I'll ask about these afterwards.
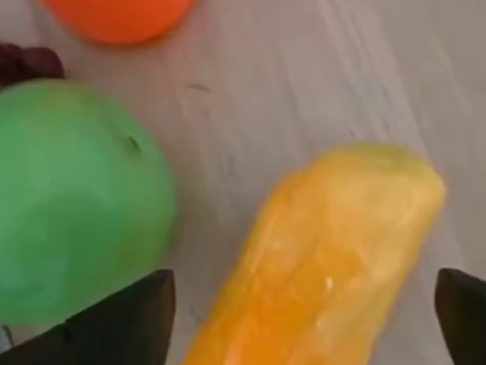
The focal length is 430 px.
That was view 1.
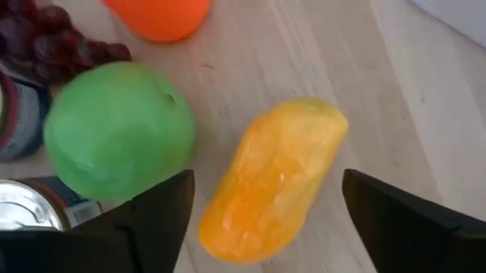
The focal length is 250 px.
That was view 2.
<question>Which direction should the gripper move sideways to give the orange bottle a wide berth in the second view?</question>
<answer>right</answer>
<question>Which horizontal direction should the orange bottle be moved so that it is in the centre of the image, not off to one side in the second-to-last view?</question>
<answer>right</answer>
